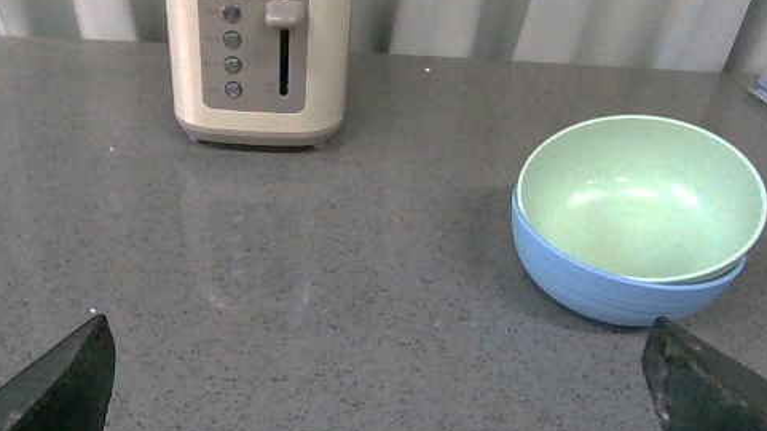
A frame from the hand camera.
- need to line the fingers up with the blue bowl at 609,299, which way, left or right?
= right
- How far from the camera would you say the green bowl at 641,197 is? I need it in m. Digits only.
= 0.425
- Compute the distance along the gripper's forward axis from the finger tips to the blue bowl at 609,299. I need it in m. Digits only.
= 0.197
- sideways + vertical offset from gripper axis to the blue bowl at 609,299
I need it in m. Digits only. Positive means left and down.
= (-0.153, 0.148)
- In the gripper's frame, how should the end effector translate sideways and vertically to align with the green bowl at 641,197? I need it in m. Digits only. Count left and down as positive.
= (-0.212, 0.138)
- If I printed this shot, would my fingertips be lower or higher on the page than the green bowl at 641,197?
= lower
